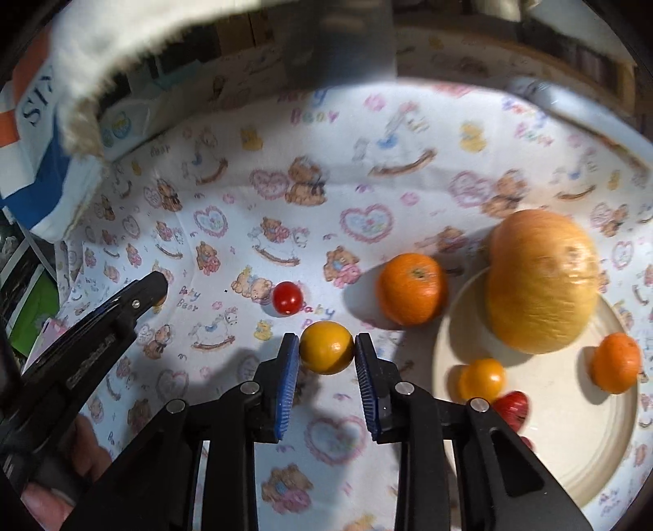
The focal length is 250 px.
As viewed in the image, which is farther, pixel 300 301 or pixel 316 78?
pixel 300 301

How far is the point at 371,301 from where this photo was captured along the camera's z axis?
185 millimetres

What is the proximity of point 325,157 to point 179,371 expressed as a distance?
0.617 ft

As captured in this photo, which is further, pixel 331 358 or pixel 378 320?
pixel 378 320

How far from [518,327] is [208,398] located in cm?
19.8

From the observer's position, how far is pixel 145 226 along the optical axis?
0.220 metres

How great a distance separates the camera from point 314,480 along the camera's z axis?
0.105 meters

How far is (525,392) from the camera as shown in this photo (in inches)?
4.25

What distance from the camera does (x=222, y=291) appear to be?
0.217 meters

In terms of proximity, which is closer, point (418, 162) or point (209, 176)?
point (418, 162)

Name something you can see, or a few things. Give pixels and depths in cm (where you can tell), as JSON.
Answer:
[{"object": "yellow tomato", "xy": [481, 380], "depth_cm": 10.5}, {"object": "mandarin", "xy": [410, 288], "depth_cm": 14.5}, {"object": "bright yellow small fruit", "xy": [326, 347], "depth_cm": 11.8}, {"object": "cream plate", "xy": [571, 449]}, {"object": "red cherry tomato", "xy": [287, 298], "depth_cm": 18.0}, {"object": "large grapefruit", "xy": [543, 282]}]

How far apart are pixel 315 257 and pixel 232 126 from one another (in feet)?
0.386

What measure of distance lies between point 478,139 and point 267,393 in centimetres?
15.7

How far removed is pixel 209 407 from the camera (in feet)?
0.218

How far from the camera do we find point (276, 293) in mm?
183

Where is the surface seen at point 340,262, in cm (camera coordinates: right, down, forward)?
(1.1, -1.0, 19.5)

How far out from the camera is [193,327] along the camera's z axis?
0.635ft

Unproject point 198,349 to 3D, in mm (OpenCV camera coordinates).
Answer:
(-104, 60, 177)
